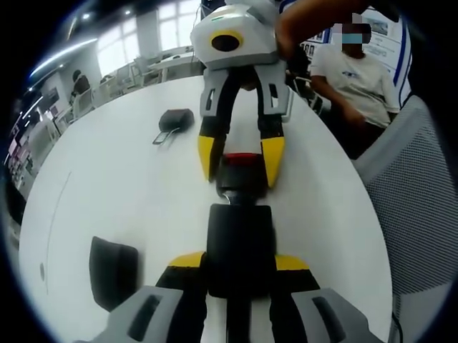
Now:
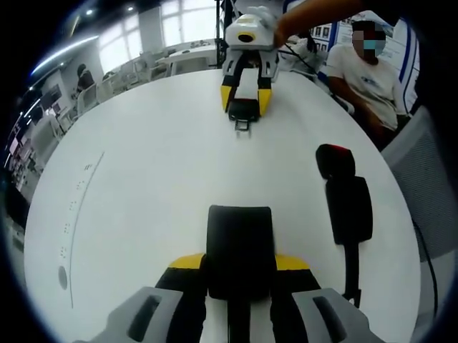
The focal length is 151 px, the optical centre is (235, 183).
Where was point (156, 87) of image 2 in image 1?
[125, 102]
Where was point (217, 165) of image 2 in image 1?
[123, 189]
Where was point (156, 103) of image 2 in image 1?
[115, 121]
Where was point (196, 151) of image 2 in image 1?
[117, 174]
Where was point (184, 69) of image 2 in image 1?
[176, 75]
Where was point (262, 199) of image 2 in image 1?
[141, 224]
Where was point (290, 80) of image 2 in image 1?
hidden
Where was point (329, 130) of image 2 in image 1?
hidden
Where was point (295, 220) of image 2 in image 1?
[162, 251]
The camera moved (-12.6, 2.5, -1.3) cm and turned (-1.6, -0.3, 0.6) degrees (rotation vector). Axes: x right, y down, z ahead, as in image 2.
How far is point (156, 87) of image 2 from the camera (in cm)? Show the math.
Match in image 1: (125, 102)
Lens distortion: too large to triangulate
Depth by eye ≈ 37.5 cm
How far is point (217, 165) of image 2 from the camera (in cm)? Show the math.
Match in image 1: (123, 189)
Lens distortion: too large to triangulate
Depth by eye ≈ 17.4 cm
